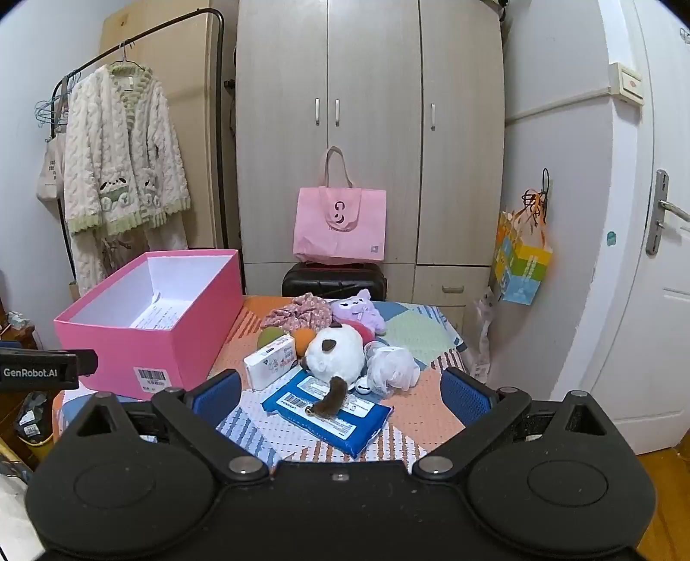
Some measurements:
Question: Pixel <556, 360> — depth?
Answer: Around 0.758m

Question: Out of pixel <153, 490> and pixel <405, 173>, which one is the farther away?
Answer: Pixel <405, 173>

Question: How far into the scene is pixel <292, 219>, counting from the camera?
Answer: Around 1.215m

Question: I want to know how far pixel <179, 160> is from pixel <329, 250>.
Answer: Around 0.735m

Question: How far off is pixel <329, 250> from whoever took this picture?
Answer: Around 1.107m

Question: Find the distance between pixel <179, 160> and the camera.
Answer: Around 1.109m

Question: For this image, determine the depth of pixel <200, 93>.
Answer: Around 1.077m

